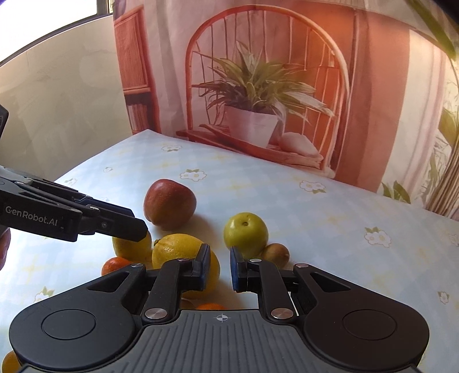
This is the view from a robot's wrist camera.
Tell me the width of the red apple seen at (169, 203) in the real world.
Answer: About 2.4 inches.
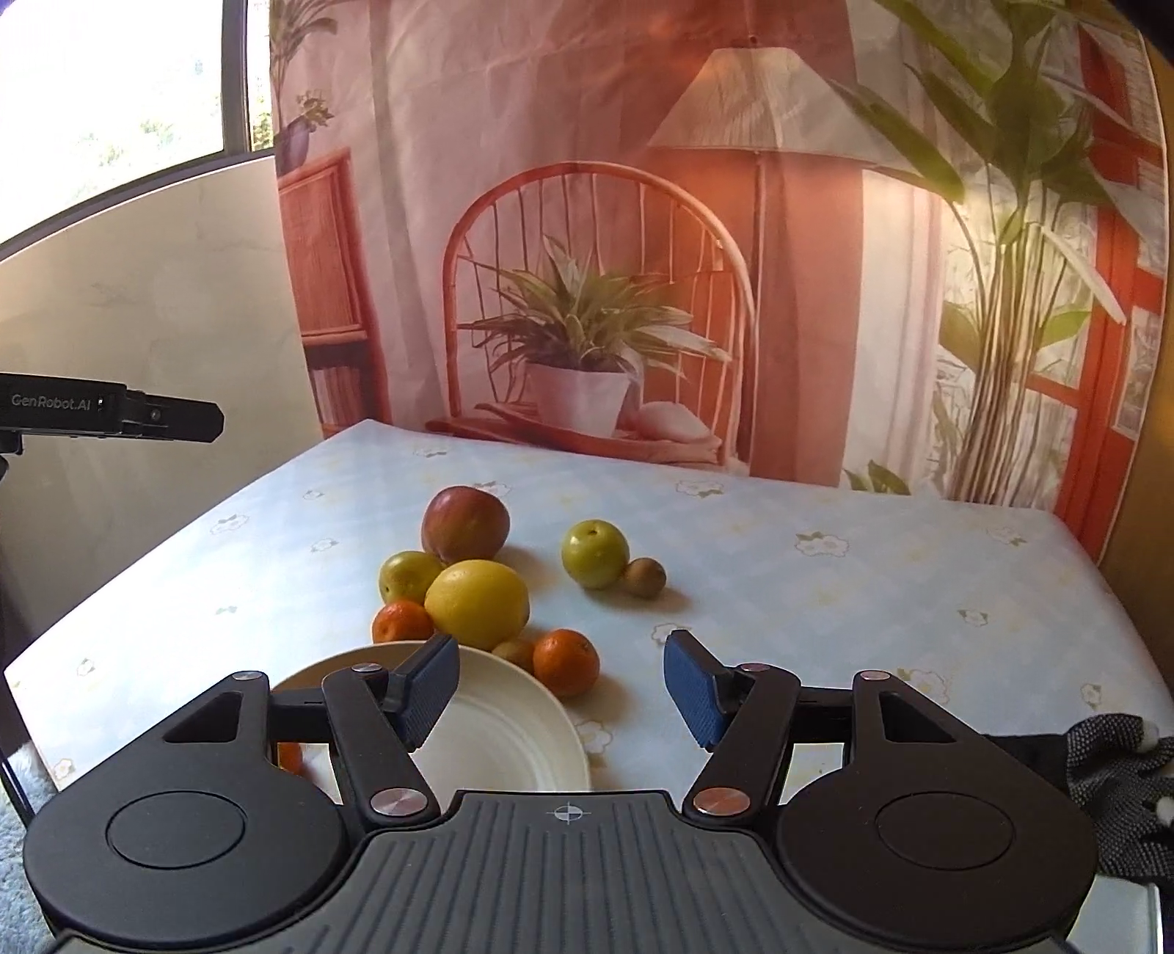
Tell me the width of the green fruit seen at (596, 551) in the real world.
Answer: About 1.9 inches.
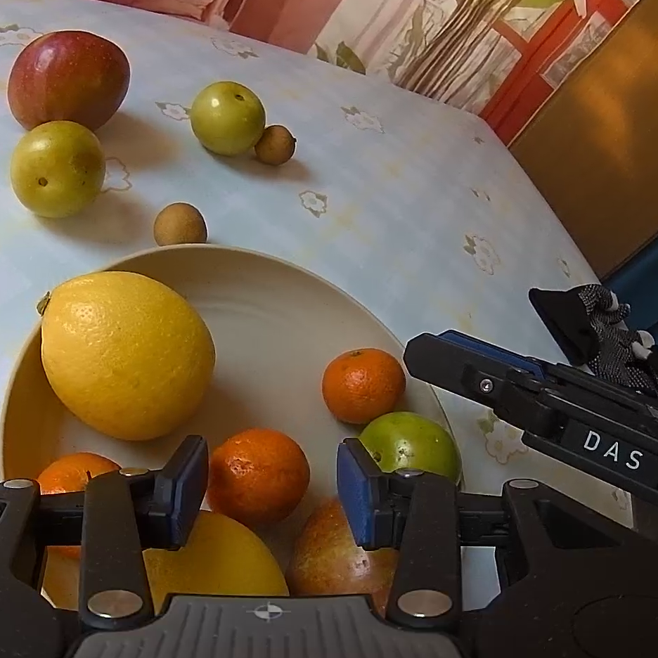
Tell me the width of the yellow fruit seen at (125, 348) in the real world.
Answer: About 2.4 inches.
